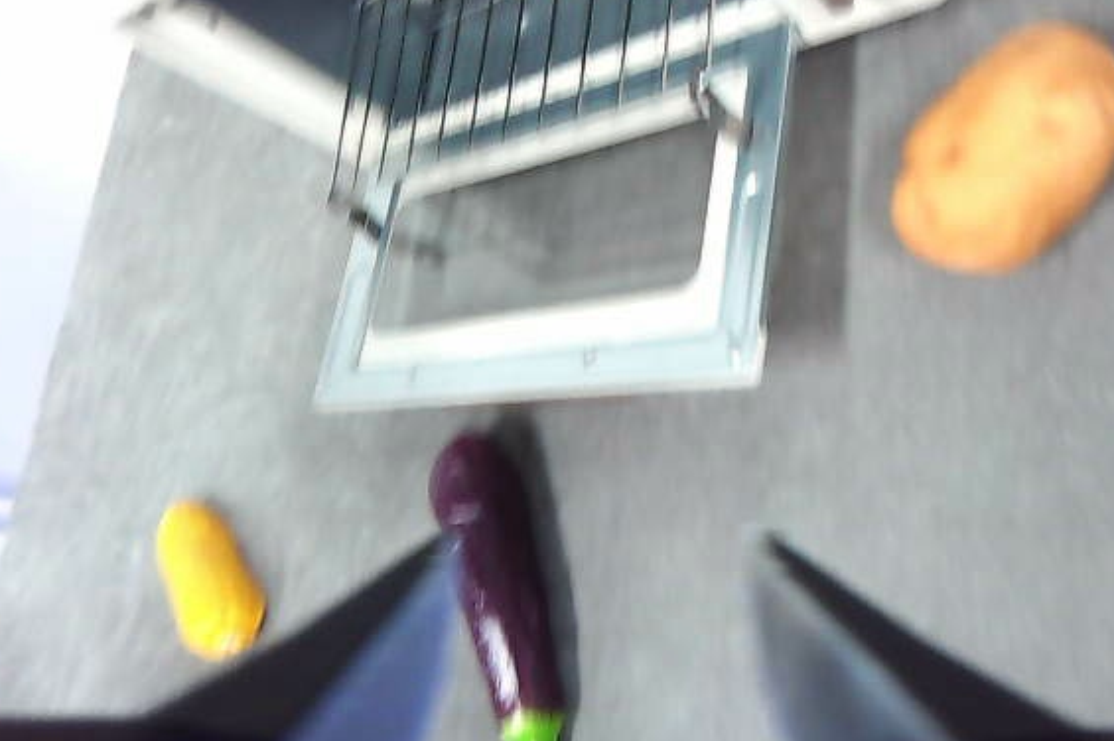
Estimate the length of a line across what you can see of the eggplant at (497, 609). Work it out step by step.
Physical size ≈ 4.0 cm
Edge pixels: (467, 618), (548, 596)
Apparent size = √((548 − 467)² + (618 − 596)²) = 84 px
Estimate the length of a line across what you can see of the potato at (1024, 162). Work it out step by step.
Physical size ≈ 6.7 cm
Edge pixels: (948, 86), (1079, 217)
Apparent size = √((1079 − 948)² + (217 − 86)²) = 185 px
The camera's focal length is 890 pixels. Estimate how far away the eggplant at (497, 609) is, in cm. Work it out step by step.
Depth = focal length × physical size / apparent size = 890 × 4.0 / 84 = 42.4 cm
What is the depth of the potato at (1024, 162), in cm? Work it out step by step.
Depth = focal length × physical size / apparent size = 890 × 6.7 / 185 = 32.2 cm
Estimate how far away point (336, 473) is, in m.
0.568
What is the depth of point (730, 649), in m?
0.378
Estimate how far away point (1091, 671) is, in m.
0.299
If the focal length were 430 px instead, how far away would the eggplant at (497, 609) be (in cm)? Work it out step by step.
Depth = focal length × physical size / apparent size = 430 × 4.0 / 84 = 20.5 cm
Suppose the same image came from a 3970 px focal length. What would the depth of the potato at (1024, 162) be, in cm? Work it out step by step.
Depth = focal length × physical size / apparent size = 3970 × 6.7 / 185 = 143.8 cm
